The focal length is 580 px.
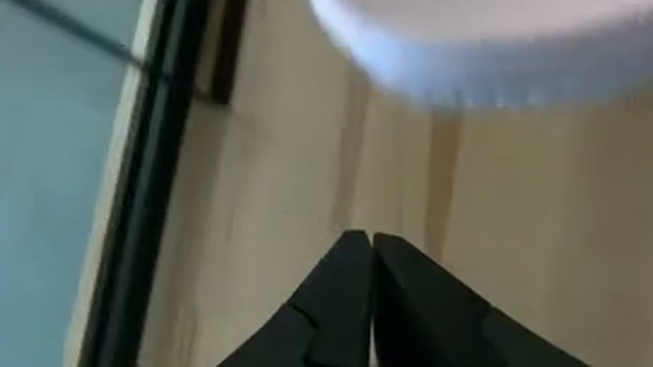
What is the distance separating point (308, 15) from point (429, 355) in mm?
247

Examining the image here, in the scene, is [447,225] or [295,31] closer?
[447,225]

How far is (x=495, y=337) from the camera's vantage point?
67mm

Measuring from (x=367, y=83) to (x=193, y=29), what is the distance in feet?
0.318

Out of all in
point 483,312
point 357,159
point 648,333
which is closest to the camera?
point 483,312

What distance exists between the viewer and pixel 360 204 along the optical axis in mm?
268

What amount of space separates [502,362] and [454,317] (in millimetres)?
11

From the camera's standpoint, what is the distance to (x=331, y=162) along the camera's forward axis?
0.276 meters

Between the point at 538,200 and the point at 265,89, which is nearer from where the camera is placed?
the point at 538,200

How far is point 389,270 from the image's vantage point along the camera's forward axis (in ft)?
0.285

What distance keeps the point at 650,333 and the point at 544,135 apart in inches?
3.44

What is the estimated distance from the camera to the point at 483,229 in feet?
0.821

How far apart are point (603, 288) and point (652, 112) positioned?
7.4cm

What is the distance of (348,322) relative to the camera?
7.0cm

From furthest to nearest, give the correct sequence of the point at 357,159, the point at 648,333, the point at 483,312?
the point at 357,159
the point at 648,333
the point at 483,312

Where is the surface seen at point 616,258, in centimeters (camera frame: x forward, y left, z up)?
(23.2, -11.5, -3.0)

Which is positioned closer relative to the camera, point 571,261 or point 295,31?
point 571,261

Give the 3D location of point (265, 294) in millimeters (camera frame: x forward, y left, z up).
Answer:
(277, 29, -52)

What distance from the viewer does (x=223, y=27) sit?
11.90 inches

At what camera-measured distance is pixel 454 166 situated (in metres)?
0.258

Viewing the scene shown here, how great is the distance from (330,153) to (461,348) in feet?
0.705

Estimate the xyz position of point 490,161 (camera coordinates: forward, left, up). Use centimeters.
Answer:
(25.3, -7.1, 1.0)

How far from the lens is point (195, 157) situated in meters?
0.299
